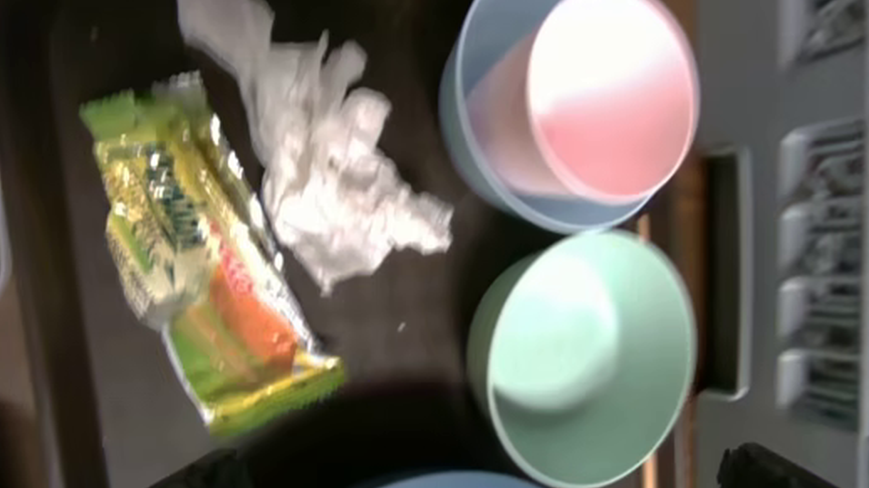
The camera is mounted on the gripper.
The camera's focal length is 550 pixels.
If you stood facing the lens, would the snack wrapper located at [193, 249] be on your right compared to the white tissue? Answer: yes
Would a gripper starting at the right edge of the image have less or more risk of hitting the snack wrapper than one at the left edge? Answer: less
